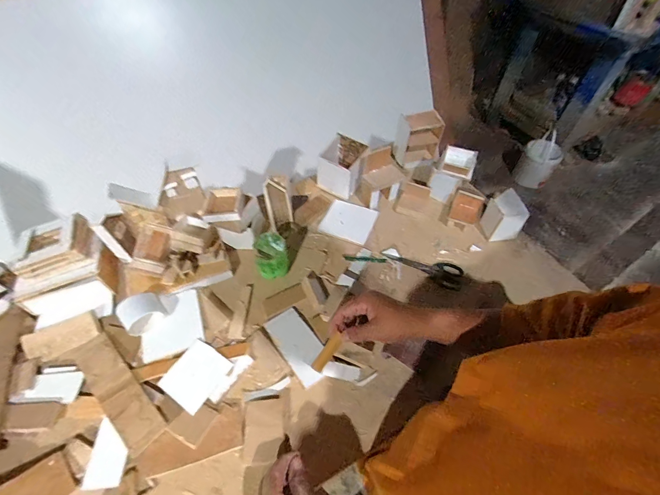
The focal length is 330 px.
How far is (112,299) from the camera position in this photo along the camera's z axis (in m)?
0.577

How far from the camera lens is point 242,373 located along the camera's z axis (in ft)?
1.672

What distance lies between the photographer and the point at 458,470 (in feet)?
0.902

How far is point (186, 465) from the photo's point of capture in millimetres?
437

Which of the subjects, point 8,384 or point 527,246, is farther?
point 527,246

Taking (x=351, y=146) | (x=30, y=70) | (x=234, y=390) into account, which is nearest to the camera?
(x=234, y=390)

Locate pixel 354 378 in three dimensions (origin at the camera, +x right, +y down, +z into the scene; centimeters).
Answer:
(3.8, 19.9, 50.8)

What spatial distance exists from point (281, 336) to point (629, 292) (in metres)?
0.460

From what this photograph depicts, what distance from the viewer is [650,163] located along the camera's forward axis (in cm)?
52.8

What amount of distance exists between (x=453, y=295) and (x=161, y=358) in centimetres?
49.2

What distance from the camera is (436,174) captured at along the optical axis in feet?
2.262

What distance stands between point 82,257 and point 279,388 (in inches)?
15.22

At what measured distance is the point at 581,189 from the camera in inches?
23.19

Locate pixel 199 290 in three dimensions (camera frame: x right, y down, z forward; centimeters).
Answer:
(-23.0, 7.5, 58.8)

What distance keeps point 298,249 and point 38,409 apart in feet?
1.481

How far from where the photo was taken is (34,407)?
464 millimetres

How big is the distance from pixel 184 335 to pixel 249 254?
0.622 feet

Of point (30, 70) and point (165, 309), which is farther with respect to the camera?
point (30, 70)

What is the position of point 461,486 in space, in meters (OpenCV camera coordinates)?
(0.103, 0.188, 0.263)

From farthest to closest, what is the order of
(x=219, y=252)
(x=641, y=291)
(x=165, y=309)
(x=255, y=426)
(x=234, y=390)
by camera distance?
(x=219, y=252) > (x=165, y=309) > (x=234, y=390) > (x=255, y=426) > (x=641, y=291)

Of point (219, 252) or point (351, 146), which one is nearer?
point (219, 252)

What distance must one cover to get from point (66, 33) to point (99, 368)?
864mm

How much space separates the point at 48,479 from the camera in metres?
0.405
